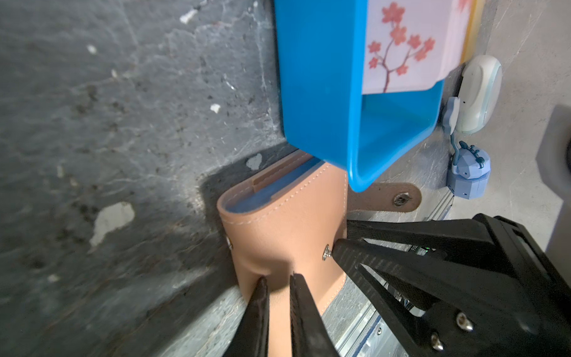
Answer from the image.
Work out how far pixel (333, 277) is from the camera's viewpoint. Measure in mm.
Approx. 136 mm.
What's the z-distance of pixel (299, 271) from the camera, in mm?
Approx. 104 mm.
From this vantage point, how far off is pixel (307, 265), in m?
Approx. 0.109 m.
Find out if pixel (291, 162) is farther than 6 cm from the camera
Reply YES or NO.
YES.
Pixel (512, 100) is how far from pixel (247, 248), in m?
Approx. 0.632 m.
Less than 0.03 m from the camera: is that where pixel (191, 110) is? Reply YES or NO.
NO.
